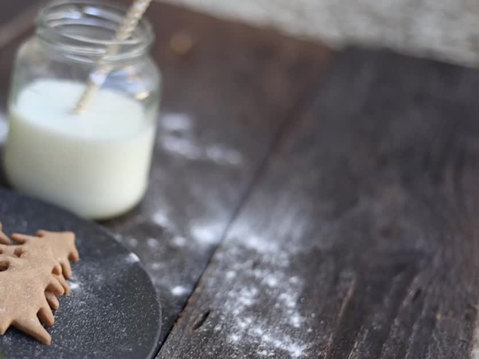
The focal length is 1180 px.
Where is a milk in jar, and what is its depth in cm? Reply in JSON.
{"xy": [78, 148], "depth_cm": 68.3}
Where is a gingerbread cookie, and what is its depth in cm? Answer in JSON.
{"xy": [13, 294], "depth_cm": 58.1}
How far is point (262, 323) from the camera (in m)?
0.635
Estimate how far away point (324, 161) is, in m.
0.819
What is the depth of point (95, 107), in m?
0.700
